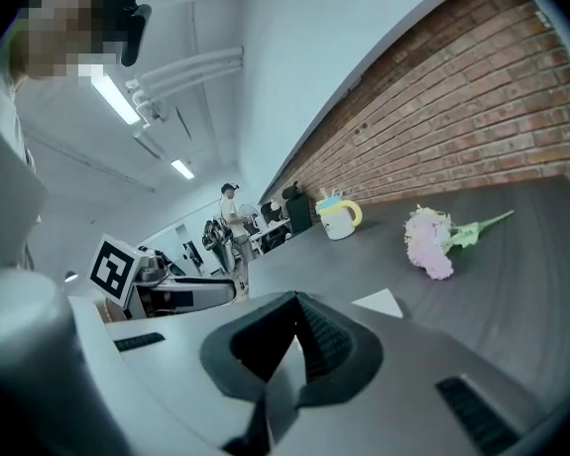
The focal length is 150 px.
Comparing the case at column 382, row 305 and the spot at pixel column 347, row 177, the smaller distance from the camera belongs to the case at column 382, row 305.
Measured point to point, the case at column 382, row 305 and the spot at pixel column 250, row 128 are 251.2 centimeters apart.
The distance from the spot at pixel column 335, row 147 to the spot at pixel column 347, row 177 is 25.1 centimeters.
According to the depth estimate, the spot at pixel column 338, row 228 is 55.6 centimeters from the camera.
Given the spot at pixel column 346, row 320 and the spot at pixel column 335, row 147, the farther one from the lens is the spot at pixel column 335, row 147.
